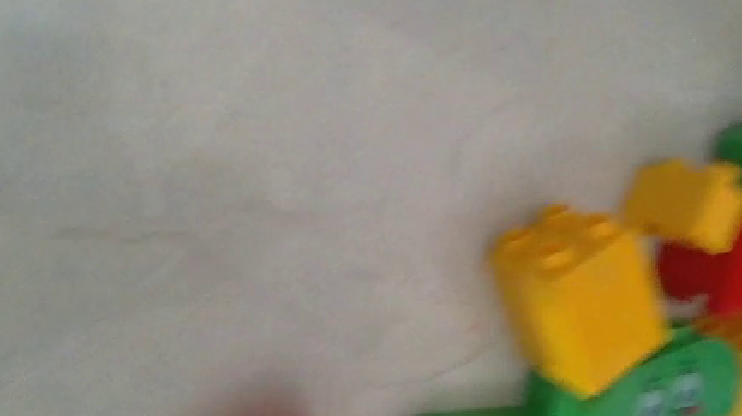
If I poke the yellow brick at (x=573, y=273) on its right side, will it slide toward the centre of the photo?
yes
A hand reaching in from which edge of the photo is less likely to knock the yellow brick at (x=573, y=273), right or left?
left
